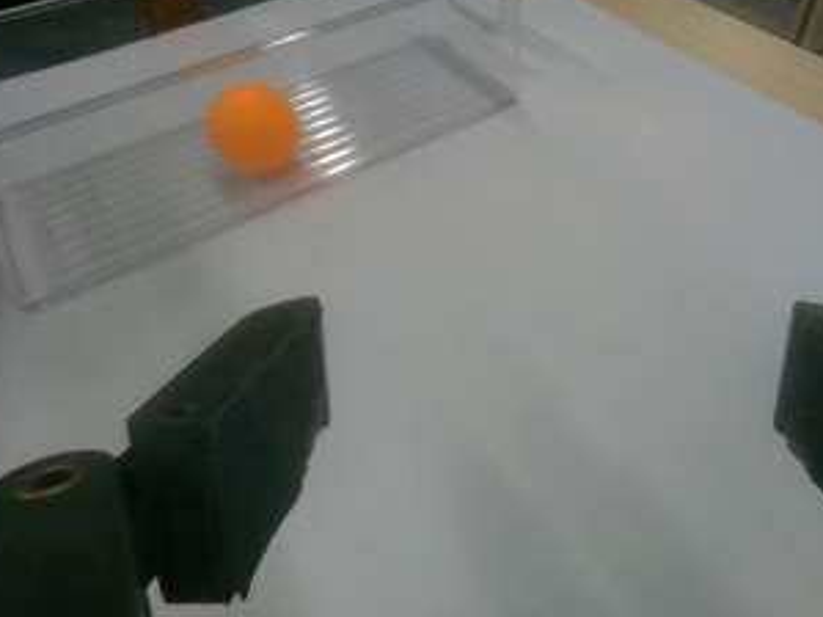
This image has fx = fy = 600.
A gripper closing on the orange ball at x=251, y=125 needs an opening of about 0.04 m.
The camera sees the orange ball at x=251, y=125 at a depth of 0.25 m.
